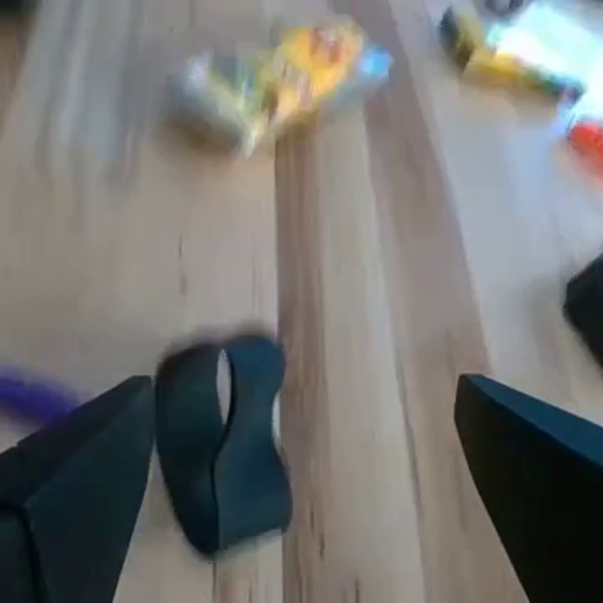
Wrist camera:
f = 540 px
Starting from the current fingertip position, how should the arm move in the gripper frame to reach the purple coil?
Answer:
6.9 cm left, then 0.7 cm down, then 1.2 cm forward.
